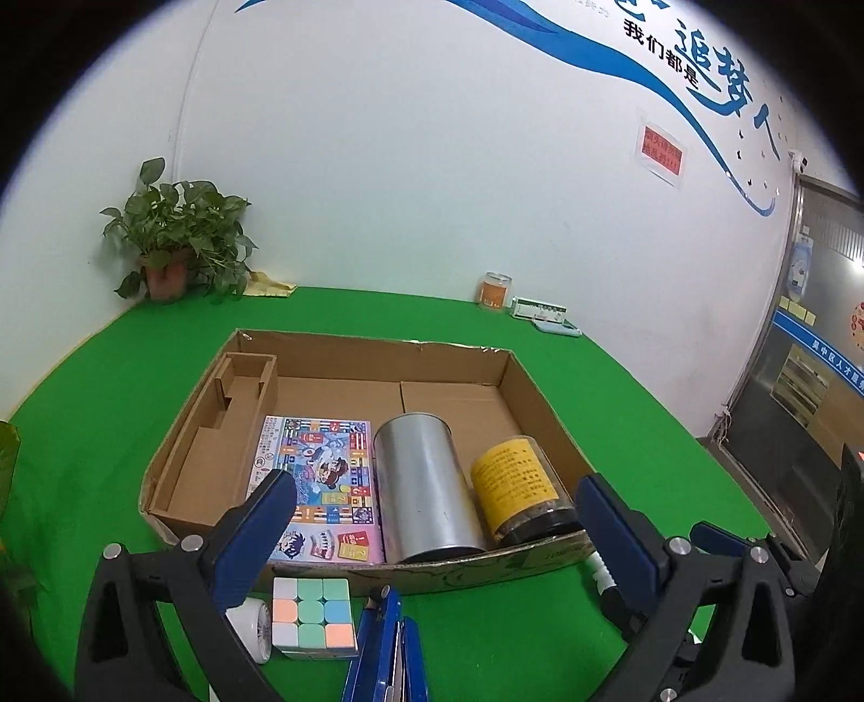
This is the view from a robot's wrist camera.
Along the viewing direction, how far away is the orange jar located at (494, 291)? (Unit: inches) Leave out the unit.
37.6
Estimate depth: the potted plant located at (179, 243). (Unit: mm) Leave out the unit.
565
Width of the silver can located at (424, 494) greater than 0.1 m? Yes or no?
no
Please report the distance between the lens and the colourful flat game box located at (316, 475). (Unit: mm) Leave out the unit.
300
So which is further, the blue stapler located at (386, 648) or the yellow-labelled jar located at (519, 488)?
yellow-labelled jar
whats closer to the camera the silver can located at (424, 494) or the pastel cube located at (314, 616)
pastel cube
